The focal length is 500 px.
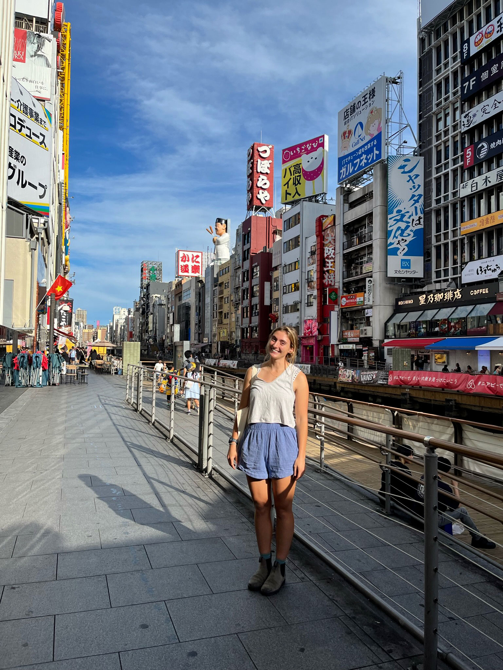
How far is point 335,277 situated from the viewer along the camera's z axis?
46.5m

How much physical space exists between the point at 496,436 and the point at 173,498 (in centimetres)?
1121

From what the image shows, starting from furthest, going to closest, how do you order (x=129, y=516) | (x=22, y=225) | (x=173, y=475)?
1. (x=22, y=225)
2. (x=173, y=475)
3. (x=129, y=516)

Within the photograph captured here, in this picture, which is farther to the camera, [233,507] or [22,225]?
[22,225]

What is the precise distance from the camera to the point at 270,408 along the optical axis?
300 centimetres

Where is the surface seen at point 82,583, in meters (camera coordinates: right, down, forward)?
(-1.04, 1.53, 3.06)

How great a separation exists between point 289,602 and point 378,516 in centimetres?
202

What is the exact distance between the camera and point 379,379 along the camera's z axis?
1120 inches

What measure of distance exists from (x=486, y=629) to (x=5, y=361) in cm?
2223

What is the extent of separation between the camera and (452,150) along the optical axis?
1572 inches

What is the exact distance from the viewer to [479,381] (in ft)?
67.4

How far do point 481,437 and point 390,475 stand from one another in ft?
38.0

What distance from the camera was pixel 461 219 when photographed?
1518 inches

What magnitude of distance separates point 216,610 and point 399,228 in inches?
1563

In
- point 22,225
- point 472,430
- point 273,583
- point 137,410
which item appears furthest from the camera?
point 22,225

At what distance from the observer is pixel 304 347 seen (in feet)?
170

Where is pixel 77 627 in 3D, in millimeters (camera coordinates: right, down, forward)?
(-900, 1514, 2570)

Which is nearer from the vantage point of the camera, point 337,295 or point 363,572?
point 363,572

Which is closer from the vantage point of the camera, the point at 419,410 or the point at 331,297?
the point at 419,410

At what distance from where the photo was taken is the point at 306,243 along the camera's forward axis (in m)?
52.5

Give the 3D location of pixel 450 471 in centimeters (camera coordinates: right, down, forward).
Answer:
(459, 315, 1146)

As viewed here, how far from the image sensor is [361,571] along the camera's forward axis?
3.40 metres

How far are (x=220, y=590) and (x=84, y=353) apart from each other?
58584mm
